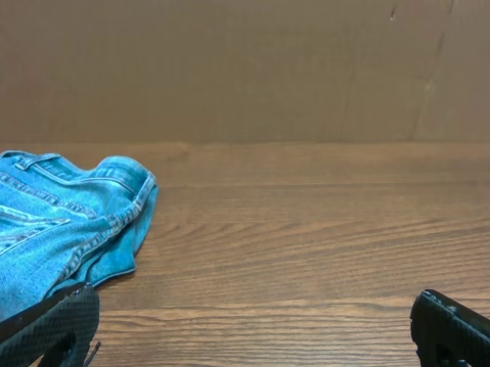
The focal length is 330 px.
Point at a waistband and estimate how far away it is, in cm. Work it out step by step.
Pixel: (119, 169)
Endpoints: (7, 151), (153, 180)
Size in the image = sqrt((153 - 7)**2 + (180 - 151)**2) = 149 px
Actual size ~ 18.1 cm
Distance = focal length * actual size / size in the image = 330 * 18.1 / 149 = 40.1 cm
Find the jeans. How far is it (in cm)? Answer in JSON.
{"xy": [39, 221], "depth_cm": 30.5}
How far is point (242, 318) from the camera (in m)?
0.29
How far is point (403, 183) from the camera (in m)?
0.51
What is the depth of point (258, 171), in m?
0.52
